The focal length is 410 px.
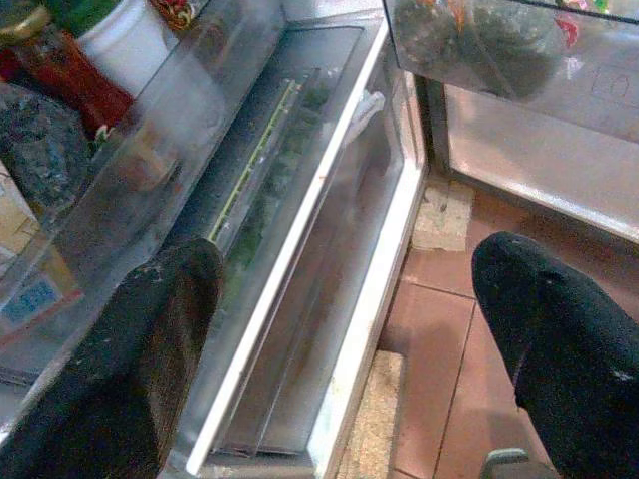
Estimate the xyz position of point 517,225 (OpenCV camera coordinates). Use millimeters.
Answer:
(353, -25, 716)

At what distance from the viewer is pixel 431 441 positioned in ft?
2.01

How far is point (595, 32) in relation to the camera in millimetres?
292

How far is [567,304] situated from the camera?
6.6cm

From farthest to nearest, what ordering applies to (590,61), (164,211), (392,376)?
1. (392,376)
2. (164,211)
3. (590,61)

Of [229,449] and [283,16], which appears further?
[283,16]

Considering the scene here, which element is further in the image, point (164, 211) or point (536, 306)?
point (164, 211)

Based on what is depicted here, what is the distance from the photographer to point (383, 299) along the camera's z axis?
0.62m

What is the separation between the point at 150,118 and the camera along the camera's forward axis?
1.189 ft

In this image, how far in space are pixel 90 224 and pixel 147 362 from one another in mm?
312

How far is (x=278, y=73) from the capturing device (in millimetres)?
496

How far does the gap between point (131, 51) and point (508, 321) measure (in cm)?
37.2

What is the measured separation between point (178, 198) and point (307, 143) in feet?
0.48

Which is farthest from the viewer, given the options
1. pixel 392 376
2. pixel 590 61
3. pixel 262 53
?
pixel 392 376

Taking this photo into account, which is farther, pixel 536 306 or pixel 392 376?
pixel 392 376

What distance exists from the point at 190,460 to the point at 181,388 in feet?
0.91

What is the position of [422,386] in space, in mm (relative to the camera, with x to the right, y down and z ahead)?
(167, 238, 654)

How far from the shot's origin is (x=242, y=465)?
14.13 inches

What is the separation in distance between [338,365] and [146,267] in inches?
20.97

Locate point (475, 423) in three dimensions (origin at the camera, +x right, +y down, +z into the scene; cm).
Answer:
(23.6, 27.8, 60.8)

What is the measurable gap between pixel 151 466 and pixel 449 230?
704 millimetres

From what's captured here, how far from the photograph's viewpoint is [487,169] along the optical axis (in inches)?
25.85

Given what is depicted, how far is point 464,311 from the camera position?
2.259 feet
